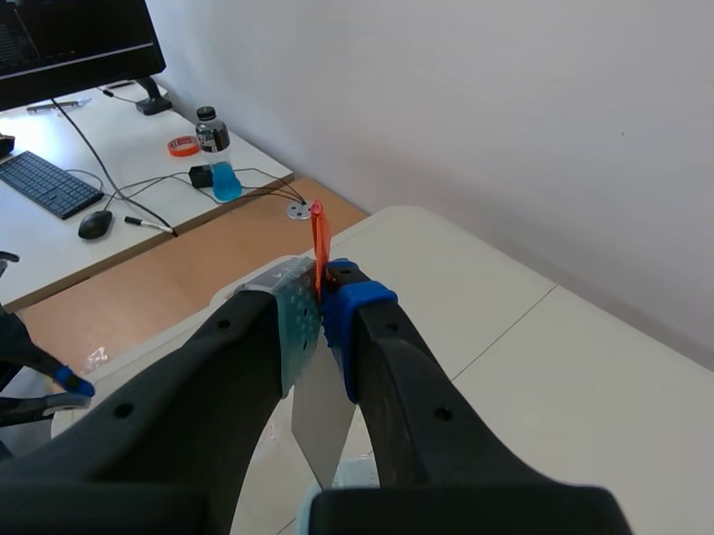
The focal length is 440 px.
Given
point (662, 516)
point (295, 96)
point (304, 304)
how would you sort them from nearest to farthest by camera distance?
point (304, 304) → point (662, 516) → point (295, 96)

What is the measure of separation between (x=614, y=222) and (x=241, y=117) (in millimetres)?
1050

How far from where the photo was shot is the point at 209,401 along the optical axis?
77 mm

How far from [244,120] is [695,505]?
50.08 inches

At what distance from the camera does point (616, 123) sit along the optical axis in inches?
21.01

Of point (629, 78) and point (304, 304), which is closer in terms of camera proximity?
point (304, 304)

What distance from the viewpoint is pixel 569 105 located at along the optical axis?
0.568 meters

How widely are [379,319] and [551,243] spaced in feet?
2.193

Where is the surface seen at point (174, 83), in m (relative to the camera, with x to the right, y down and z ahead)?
(-0.668, -0.646, 1.530)

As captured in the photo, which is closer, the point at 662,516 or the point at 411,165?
the point at 662,516

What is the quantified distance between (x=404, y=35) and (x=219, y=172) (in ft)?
1.848

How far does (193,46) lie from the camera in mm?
1290

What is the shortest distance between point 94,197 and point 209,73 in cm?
50.9

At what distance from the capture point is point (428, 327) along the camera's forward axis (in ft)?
1.688

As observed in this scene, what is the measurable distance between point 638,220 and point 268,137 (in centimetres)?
95.2

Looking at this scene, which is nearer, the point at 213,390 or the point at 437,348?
the point at 213,390

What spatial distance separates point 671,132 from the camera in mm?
494

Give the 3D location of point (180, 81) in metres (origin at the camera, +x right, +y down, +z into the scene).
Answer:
(-0.634, -0.635, 1.495)

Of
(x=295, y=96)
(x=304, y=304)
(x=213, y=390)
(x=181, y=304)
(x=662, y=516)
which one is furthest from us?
(x=295, y=96)

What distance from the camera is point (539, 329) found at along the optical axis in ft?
1.661

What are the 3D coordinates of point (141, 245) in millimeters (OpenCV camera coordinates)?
(-496, -44, 968)

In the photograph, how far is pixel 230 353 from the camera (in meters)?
0.083

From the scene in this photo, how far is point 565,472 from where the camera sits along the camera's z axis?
39.0 cm
